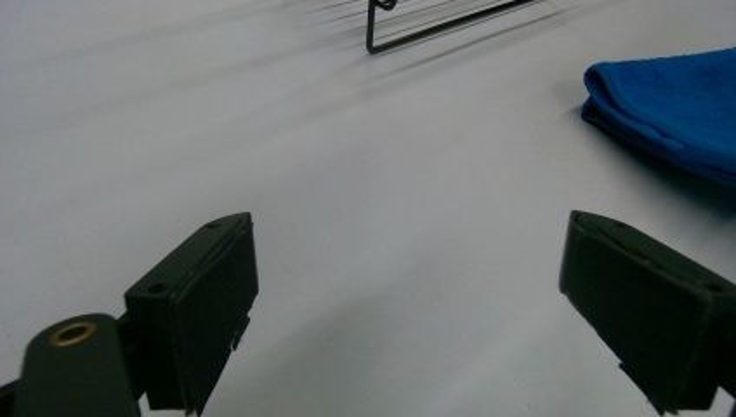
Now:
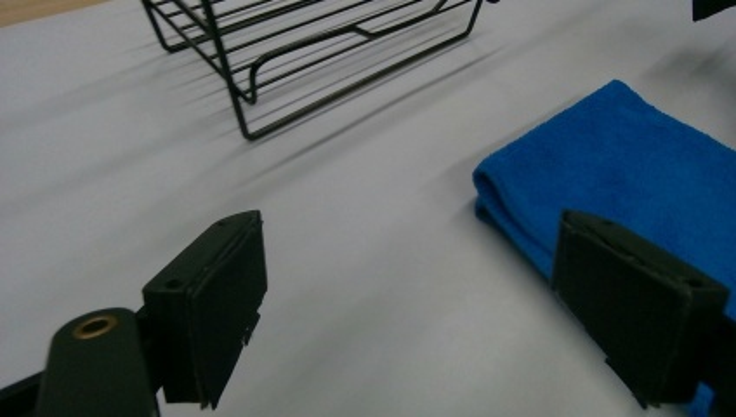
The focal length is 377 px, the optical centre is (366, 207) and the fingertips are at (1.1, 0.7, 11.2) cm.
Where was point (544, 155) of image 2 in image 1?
[654, 76]
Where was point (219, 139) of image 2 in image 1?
[344, 51]
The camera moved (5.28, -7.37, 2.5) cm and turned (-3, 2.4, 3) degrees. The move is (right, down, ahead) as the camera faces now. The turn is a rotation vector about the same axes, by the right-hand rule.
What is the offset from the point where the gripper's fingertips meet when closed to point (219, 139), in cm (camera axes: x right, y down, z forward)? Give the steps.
In image 1: (344, 51)
Lens distortion: small
Corrected for the turn = (344, 51) rotated by (3, -2.4, -3) degrees = (319, 29)
Parallax in y = 29 - 139 = -110 px
Pixels from centre = 29 - 207 = -178 px
Depth = (focal length * move down - pixels from centre * move ahead) / parallax = (377 * (-7.37) - (-178) * 2.5) / (-110) = (-2778.49 - (-445)) / (-110) = -2333.49 / (-110) = 21.2 cm
Right of the camera = (x - centre x) * depth / focal length = (219 - 366) * 21.2 / 377 = -8.3 cm
Down from the camera = (y - centre y) * depth / focal length = (139 - 207) * 21.2 / 377 = -3.8 cm
From the fingertips = (right, down, depth) - fingertips = (-8.3, -3.8, 21.2) - (1.1, 0.7, 11.2) = (-9.4, -4.5, 10.0) cm
Would the fingertips close on that exact spot? no
